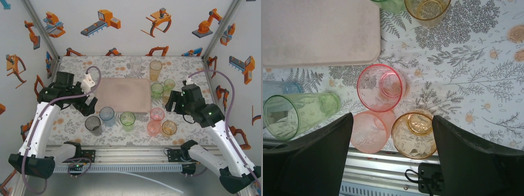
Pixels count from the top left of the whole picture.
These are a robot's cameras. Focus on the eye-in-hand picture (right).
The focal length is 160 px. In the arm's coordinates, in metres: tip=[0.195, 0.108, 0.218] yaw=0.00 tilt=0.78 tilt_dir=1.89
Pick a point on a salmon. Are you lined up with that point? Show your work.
Salmon: at (370, 132)
Going straight down, the gripper lands at: (421, 93)
Offset right in the image ≈ -0.076 m
Offset up in the image ≈ -0.062 m
Image right, in the arm's axes = (cos(yaw), sin(yaw)) = (cos(0.00), sin(0.00)) = (1.000, 0.000)
Image up, in the arm's axes = (-sin(yaw), cos(yaw)) = (0.000, 1.000)
Move = offset right × image right + offset up × image up = -0.076 × (1.000, 0.000) + (-0.062) × (0.000, 1.000) = (-0.076, -0.062) m
New position = tip + move = (0.195, 0.108) + (-0.076, -0.062) = (0.119, 0.046) m
Length of the move = √((-0.076)² + (-0.062)²) = 0.098 m
Lined up (within 0.02 m)? 0.098 ≥ 0.02, so no
